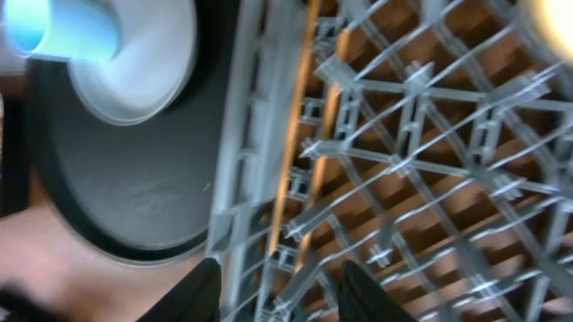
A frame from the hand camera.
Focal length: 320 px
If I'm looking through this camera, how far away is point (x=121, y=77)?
Approximately 37.4 centimeters.

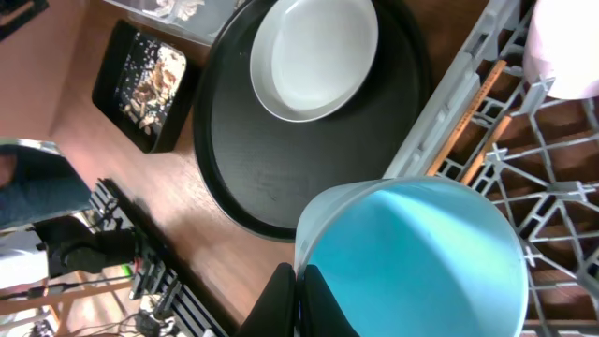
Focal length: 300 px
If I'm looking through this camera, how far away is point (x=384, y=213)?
Approximately 13.9 centimeters.

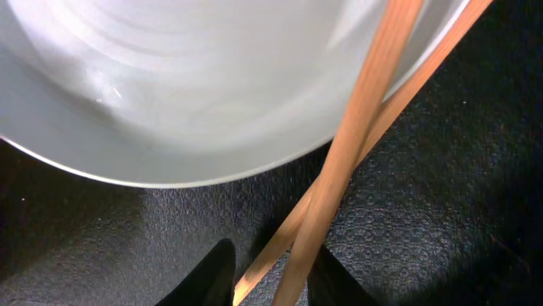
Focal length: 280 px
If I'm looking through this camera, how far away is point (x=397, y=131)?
Approximately 9.3 centimeters.

